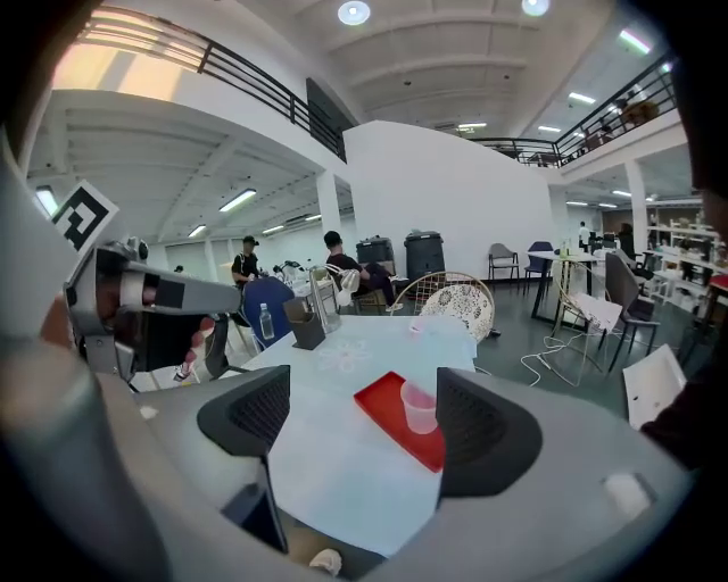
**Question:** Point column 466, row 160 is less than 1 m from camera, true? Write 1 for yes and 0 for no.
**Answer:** 0

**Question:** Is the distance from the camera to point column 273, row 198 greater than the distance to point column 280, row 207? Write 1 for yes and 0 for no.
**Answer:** 0

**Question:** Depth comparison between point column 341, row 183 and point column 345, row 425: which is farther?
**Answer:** point column 341, row 183

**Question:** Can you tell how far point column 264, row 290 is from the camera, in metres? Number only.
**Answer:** 1.21

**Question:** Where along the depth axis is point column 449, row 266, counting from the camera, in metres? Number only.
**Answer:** 2.89

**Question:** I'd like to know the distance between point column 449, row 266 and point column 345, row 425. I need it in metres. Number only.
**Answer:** 3.15

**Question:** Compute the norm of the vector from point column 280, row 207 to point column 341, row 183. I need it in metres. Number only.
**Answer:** 2.24

